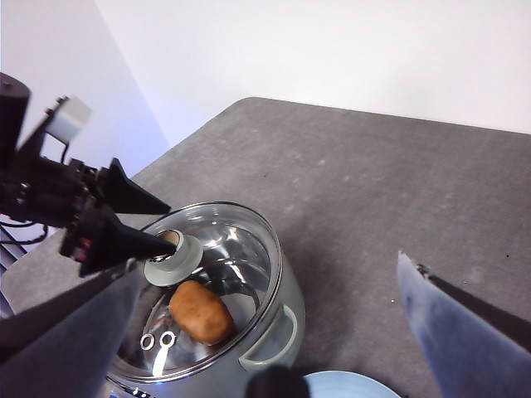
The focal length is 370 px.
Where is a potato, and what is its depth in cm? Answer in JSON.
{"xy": [200, 312], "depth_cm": 44.6}
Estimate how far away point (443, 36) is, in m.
0.678
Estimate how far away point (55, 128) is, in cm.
34.3
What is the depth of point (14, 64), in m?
1.138
